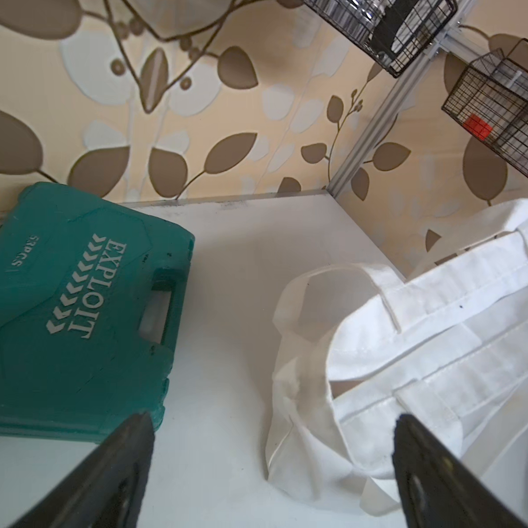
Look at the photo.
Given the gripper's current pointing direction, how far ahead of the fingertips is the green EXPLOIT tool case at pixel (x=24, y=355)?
Estimated 11.3 cm.
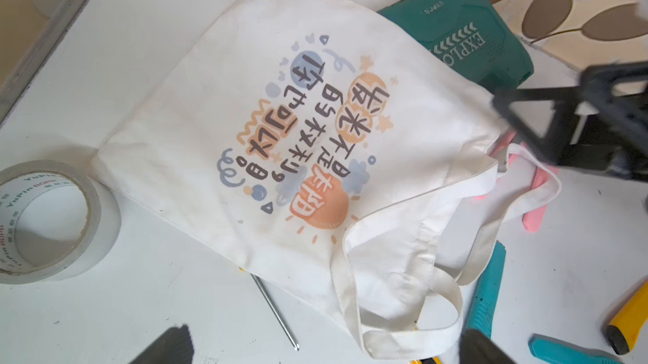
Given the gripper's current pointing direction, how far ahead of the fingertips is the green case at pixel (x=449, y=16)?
Estimated 40.3 cm.
